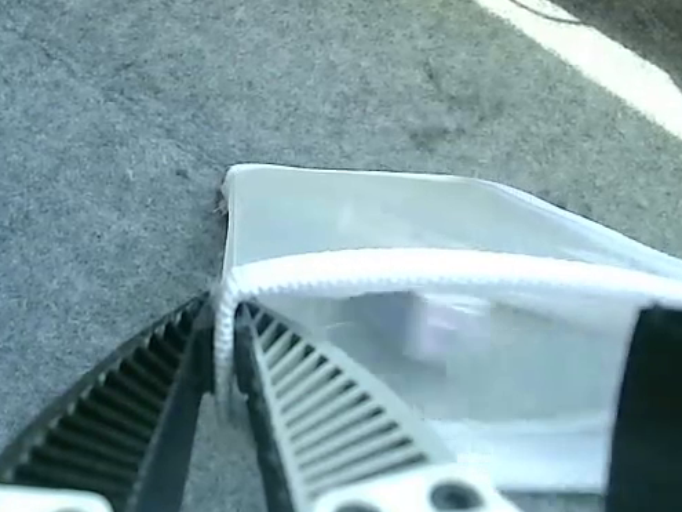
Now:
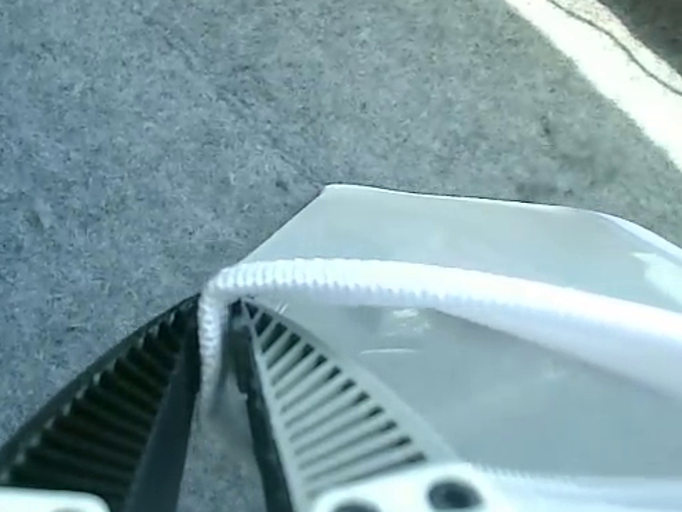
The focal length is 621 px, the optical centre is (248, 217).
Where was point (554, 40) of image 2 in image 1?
out of view
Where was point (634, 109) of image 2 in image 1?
[509, 41]
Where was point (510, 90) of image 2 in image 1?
[389, 43]
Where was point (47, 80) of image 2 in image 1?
out of view
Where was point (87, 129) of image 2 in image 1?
out of view
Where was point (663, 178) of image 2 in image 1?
[546, 101]
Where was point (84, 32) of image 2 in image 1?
out of view
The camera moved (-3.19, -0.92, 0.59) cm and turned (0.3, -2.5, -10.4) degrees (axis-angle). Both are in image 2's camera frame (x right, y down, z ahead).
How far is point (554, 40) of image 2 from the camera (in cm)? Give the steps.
Same point in image 1: out of view, so can't triangulate
Depth ~ 34.3 cm
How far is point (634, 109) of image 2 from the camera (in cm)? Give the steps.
Same point in image 1: (509, 41)
Lens distortion: small
Without the rotation = (509, 41) rotated by (-0.3, 2.5, 10.4) degrees = (569, 94)
Shift in x = 569 - 634 = -65 px
Pixels from centre = 569 - 248 = 321 px
Depth = (focal length * move right - pixels from centre * move ahead) / shift = (621 * (-3.19) - 321 * 0.59) / (-65) = (-1980.99 - 189.39) / (-65) = -2170.38 / (-65) = 33.4 cm
